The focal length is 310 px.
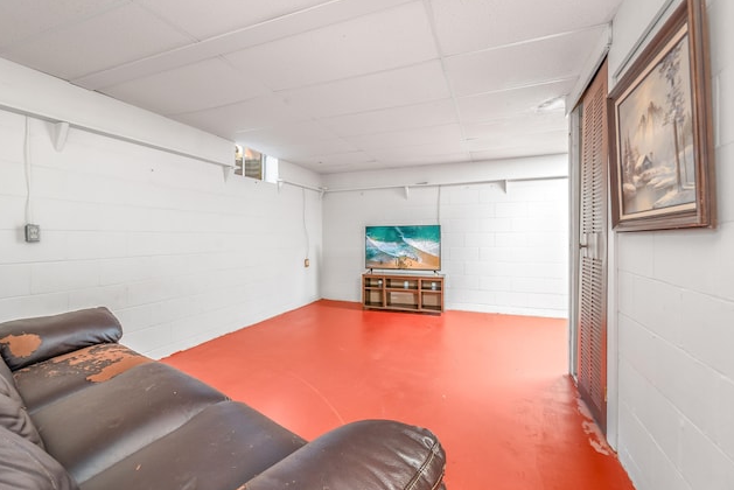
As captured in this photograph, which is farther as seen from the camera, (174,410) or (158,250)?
(158,250)

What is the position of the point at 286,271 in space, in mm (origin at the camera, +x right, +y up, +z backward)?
(-1289, -420, -4932)

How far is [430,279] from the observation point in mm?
4855

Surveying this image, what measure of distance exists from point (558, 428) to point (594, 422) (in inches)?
10.9

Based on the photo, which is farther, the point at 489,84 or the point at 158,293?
the point at 158,293

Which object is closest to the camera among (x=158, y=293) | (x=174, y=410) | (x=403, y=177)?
(x=174, y=410)

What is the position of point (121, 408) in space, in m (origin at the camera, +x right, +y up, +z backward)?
(-0.97, -0.65, -1.22)

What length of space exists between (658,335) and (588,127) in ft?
5.25

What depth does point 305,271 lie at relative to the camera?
5.44m

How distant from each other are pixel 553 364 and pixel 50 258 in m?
4.31

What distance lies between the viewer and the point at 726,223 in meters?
0.91

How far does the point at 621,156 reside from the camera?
5.07ft

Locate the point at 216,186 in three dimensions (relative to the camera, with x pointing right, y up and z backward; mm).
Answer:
(-1811, 709, -3702)

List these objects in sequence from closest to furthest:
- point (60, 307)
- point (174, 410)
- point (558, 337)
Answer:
point (174, 410), point (60, 307), point (558, 337)

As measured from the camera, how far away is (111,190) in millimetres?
2692

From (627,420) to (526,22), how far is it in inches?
86.3

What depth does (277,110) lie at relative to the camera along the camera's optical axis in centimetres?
288

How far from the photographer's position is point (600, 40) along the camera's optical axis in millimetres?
1874

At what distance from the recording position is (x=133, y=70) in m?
2.19

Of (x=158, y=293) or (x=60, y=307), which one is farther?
(x=158, y=293)

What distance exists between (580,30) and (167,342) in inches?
164

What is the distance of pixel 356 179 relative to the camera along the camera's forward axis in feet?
18.4

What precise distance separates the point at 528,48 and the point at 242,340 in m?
3.78
